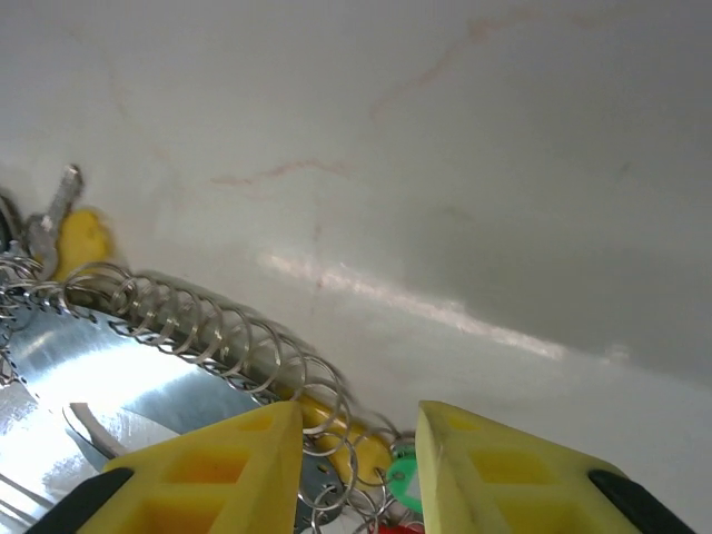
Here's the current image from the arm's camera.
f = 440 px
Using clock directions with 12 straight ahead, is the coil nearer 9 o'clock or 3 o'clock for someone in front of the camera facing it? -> 3 o'clock
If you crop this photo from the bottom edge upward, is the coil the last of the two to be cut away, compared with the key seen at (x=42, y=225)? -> No
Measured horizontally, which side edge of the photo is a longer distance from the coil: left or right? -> Right
